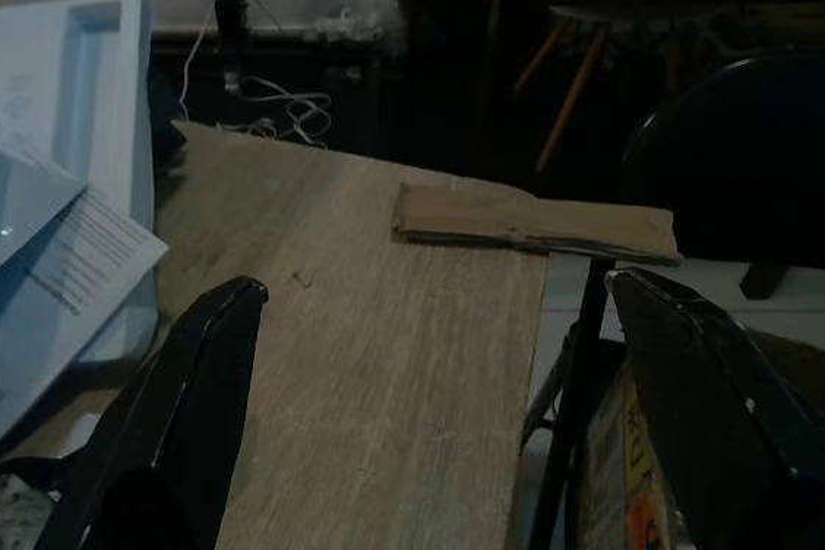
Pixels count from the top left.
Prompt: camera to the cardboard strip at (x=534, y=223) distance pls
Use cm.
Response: 31.3 cm

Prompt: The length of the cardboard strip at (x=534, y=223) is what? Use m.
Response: 0.145 m

